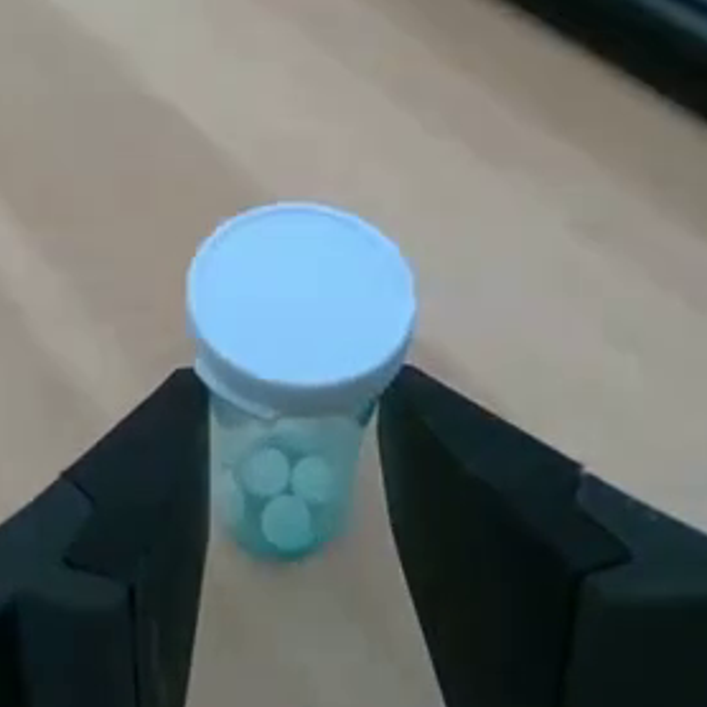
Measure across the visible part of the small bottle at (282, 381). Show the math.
Physical span: about 2.1 cm
Opposite edges: (210, 390), (397, 367)
Apparent span = sqrt((397 - 210)^2 + (390 - 367)^2) = 188 px
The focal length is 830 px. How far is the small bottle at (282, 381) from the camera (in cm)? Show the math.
Distance from the camera = focal length * physical span / apparent span = 830 * 2.1 / 188 = 9.3 cm
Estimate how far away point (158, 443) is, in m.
0.08
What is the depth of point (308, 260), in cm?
9.7
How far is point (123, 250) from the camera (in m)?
0.17
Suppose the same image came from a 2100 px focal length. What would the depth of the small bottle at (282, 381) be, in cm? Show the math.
Distance from the camera = focal length * physical span / apparent span = 2100 * 2.1 / 188 = 23.5 cm
